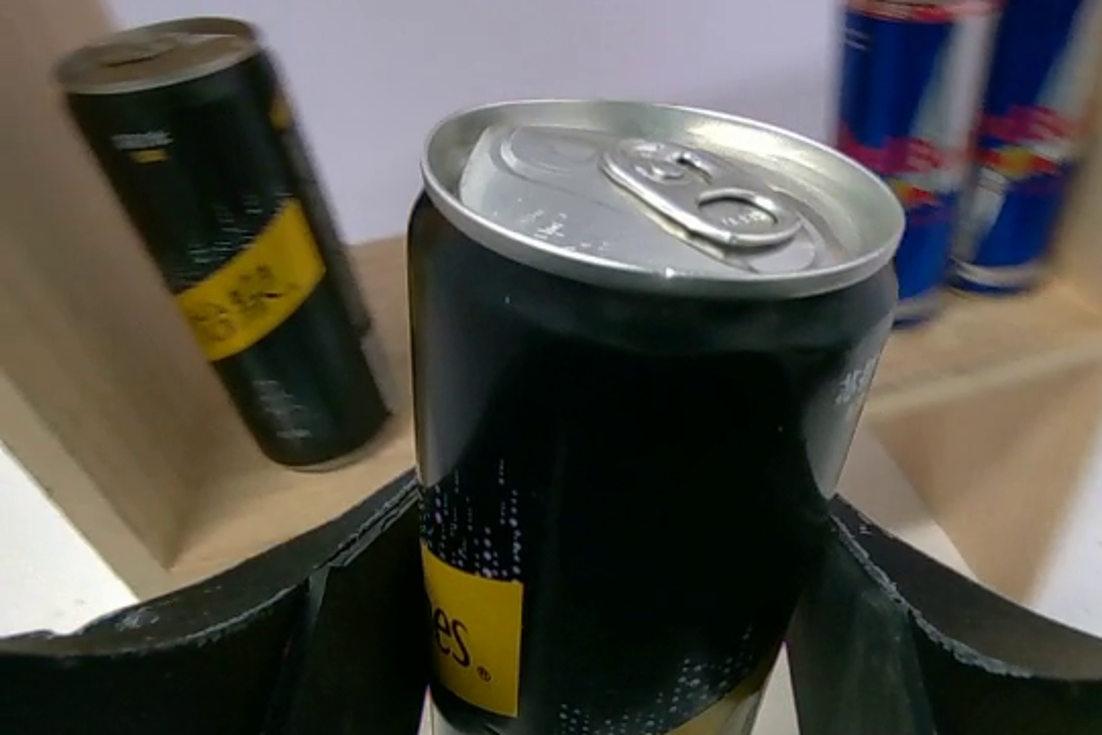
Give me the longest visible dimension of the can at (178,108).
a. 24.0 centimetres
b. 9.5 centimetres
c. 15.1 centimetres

c. 15.1 centimetres

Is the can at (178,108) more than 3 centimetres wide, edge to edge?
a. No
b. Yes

b. Yes

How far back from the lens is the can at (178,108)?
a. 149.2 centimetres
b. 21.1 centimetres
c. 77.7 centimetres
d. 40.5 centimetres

b. 21.1 centimetres

